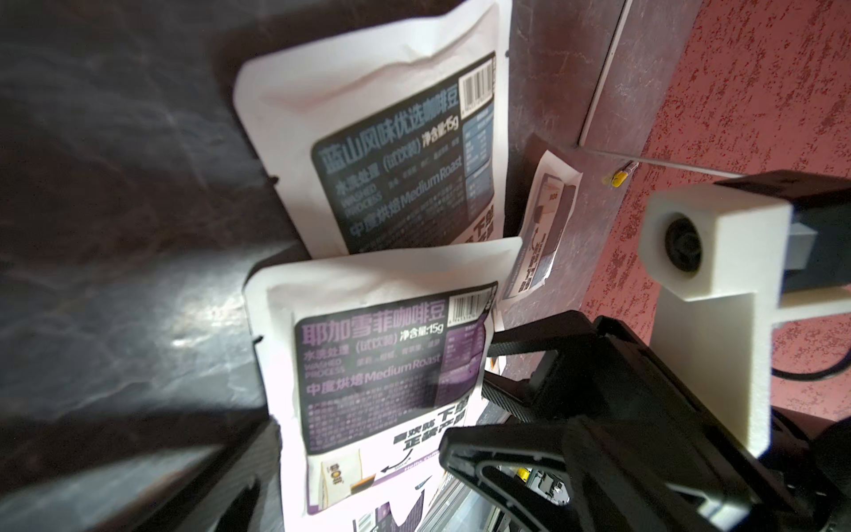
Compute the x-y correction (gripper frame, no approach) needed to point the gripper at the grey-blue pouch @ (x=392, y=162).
Move 0.9 cm left and 7.3 cm up.
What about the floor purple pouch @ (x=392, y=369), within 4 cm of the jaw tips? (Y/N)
Y
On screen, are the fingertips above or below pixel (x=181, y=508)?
The fingertips appear above pixel (x=181, y=508) in the photo.
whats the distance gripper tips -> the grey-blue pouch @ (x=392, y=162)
7.9 cm away.
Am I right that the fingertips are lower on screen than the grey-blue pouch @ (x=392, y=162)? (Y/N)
Y.
